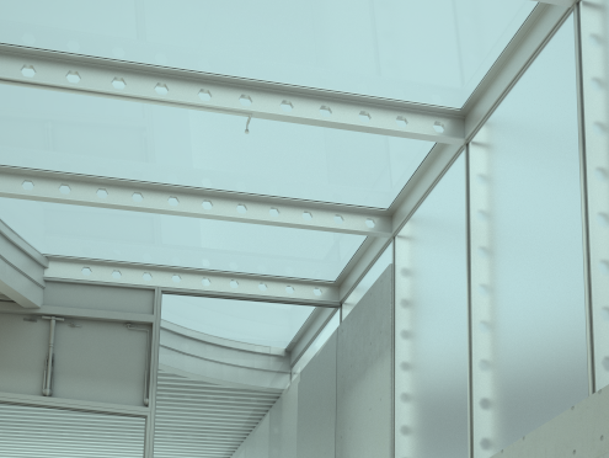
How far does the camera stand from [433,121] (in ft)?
27.9

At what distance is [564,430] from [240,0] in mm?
3437

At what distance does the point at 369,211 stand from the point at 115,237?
2455 mm

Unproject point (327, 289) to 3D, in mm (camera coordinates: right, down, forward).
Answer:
(250, 650, 11495)

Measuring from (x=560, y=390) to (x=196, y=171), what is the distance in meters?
4.19

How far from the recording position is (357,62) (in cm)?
794

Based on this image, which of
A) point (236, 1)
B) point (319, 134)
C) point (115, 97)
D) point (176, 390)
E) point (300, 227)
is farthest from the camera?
point (176, 390)

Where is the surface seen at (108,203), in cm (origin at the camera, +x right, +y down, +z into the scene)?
(-165, -18, 935)

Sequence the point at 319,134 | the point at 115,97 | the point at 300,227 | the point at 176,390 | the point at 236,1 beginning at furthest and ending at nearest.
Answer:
the point at 176,390, the point at 300,227, the point at 319,134, the point at 115,97, the point at 236,1

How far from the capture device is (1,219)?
33.0ft

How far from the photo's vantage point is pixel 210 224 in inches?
402

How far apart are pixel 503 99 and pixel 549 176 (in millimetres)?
1149

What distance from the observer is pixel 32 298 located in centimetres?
1044

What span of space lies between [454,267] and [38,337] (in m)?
4.43

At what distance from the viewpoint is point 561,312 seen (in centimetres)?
639

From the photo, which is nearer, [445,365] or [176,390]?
[445,365]

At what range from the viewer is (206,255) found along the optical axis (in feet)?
35.5

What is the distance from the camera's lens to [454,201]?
28.1 feet

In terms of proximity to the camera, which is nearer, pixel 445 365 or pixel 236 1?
pixel 236 1

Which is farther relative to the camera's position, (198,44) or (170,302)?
(170,302)

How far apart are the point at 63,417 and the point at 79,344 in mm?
795

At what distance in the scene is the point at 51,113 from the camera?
8.49 m

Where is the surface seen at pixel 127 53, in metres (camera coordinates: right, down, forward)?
(-1.20, -1.13, 7.82)
